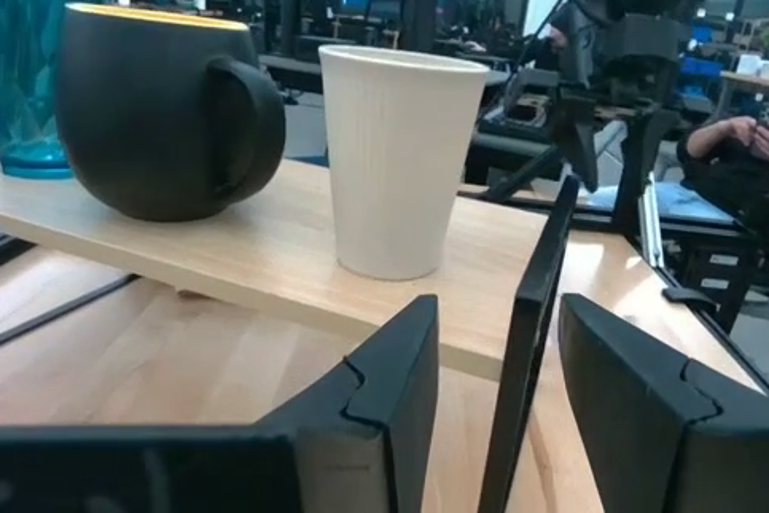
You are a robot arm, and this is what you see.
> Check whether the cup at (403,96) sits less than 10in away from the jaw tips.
yes
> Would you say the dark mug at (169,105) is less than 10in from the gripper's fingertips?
yes
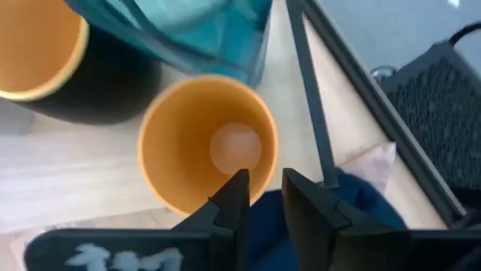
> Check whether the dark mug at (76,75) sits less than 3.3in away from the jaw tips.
no
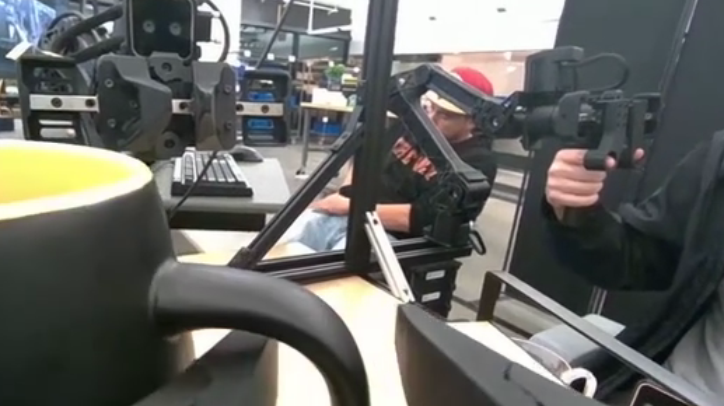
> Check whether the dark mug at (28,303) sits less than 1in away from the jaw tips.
no
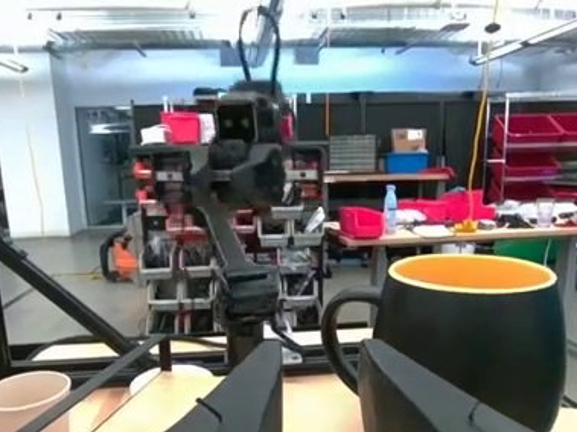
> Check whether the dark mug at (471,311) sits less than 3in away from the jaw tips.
no
